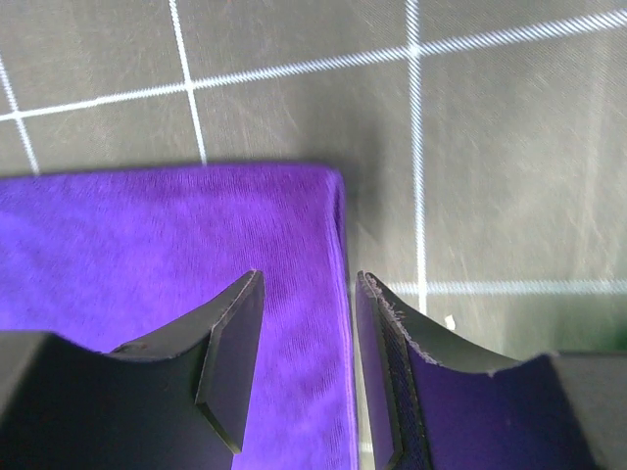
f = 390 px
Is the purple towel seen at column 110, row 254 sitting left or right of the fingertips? Left
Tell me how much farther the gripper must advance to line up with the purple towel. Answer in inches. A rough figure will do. Roughly 2 inches
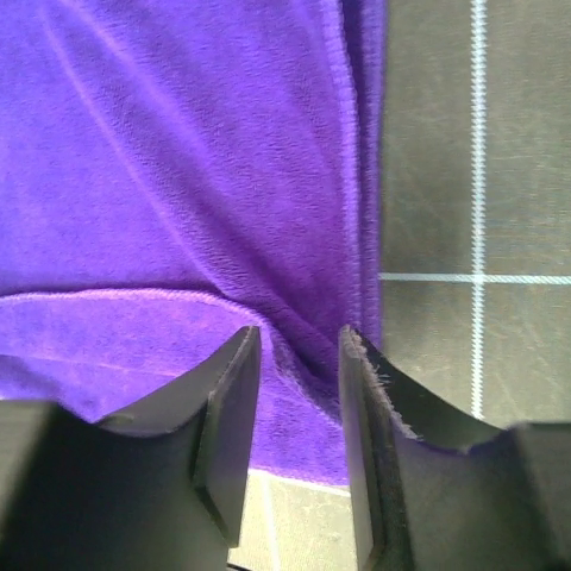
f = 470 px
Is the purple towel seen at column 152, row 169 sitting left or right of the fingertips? Left
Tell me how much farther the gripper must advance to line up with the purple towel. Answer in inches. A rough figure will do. Roughly 3 inches
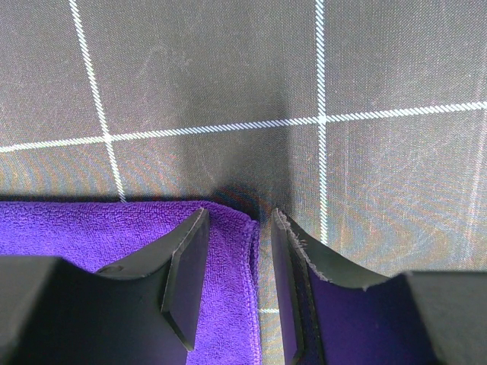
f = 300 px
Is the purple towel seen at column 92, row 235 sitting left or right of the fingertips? Left
